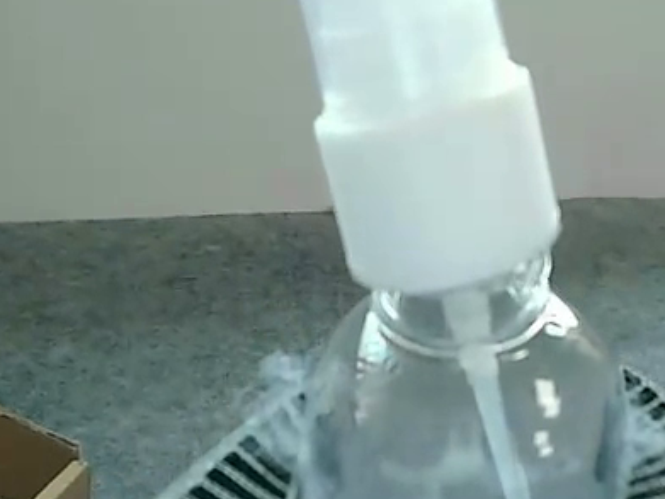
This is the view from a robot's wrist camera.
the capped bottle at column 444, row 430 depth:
97 mm
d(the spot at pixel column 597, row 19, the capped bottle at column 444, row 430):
483 mm
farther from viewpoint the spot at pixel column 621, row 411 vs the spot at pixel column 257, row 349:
the spot at pixel column 257, row 349
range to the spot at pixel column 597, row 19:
514 mm
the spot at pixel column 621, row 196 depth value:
612 mm
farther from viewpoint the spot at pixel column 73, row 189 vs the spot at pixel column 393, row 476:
the spot at pixel column 73, row 189
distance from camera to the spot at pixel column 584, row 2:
505 mm
